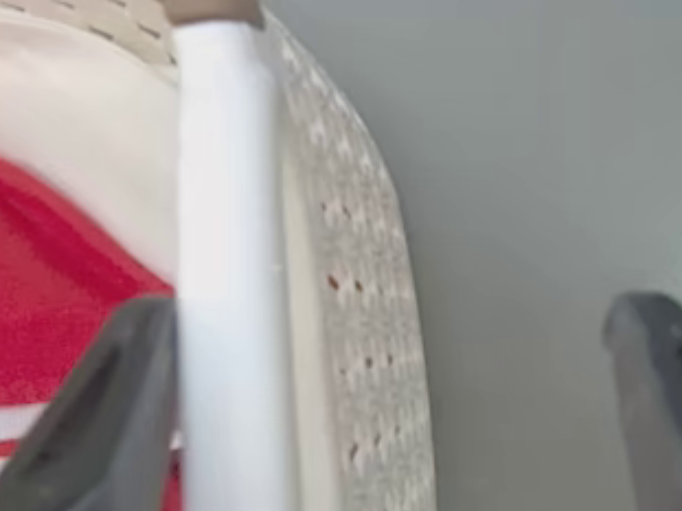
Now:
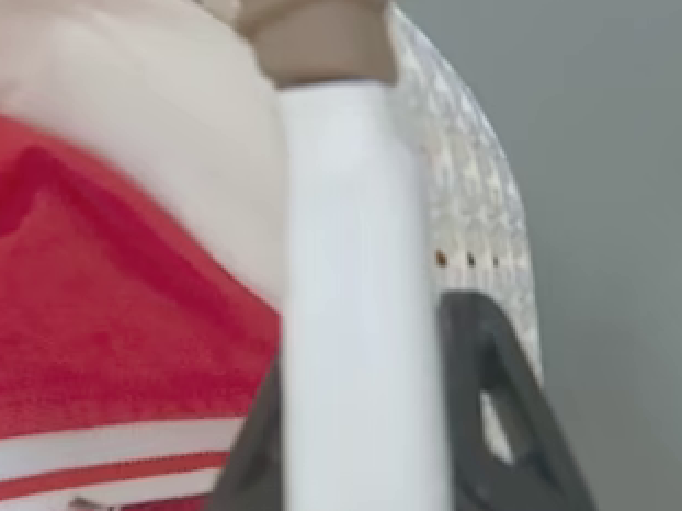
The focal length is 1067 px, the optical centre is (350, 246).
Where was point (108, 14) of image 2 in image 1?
[20, 38]
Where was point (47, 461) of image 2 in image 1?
out of view
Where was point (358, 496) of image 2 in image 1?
[189, 329]
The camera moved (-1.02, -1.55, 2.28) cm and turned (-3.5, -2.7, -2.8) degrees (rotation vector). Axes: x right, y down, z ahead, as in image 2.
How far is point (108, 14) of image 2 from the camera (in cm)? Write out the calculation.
In image 1: (20, 38)
Lens distortion: small
Corrected for the turn = (20, 38) rotated by (3.5, 2.7, 2.8) degrees = (82, -42)
Shift in y = -42 − 14 = -56 px
Pixels from centre = -42 − 246 = -288 px
Depth = (focal length × move down − pixels from centre × move ahead) / shift = (1067 × (-1.55) − (-288) × 2.28) / (-56) = (-1653.85 − (-656.64)) / (-56) = -997.21 / (-56) = 17.8 cm
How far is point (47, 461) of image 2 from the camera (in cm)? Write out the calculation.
In image 1: out of view, so can't triangulate
Estimated depth ≈ 16.9 cm
